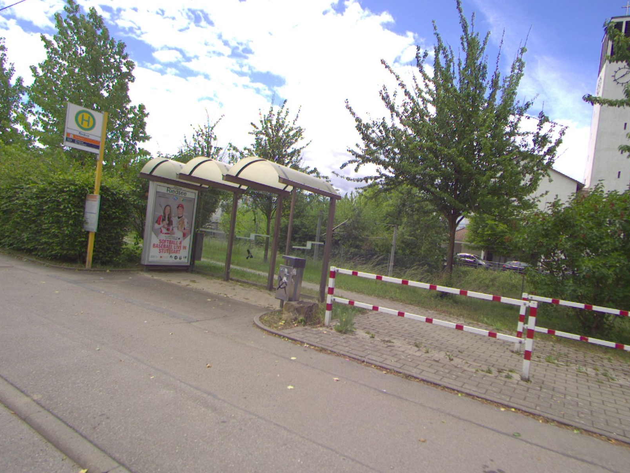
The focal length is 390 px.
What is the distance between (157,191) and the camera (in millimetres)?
9974

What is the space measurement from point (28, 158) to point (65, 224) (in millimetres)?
4659

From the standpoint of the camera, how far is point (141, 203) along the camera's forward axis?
1040 centimetres

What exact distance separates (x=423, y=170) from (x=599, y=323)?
528 cm

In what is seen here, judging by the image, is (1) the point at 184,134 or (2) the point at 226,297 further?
(1) the point at 184,134

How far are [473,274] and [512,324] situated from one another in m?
28.3

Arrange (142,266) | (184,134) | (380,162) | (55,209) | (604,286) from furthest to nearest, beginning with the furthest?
(184,134)
(380,162)
(142,266)
(55,209)
(604,286)

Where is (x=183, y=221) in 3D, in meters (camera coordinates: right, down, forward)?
(-3.51, -0.39, 10.71)

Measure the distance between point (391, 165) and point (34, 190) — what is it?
30.1 ft

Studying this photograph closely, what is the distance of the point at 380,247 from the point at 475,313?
1164 inches

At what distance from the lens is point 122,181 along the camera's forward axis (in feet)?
36.0

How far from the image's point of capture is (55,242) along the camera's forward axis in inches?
380

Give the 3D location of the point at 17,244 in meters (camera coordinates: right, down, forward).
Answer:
(-7.89, 0.20, 10.91)

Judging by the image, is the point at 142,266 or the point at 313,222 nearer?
the point at 142,266

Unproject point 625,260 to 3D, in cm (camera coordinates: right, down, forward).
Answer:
(581, 43, 690)

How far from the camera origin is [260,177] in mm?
8511

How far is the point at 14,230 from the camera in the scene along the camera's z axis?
10.8 m

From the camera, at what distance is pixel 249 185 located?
27.6ft

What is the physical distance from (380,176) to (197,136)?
13089 millimetres

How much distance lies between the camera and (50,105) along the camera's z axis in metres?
12.3

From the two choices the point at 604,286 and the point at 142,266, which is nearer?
the point at 604,286

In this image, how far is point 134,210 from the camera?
10.3m

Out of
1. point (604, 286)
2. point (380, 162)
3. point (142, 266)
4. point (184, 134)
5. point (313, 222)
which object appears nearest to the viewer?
point (604, 286)
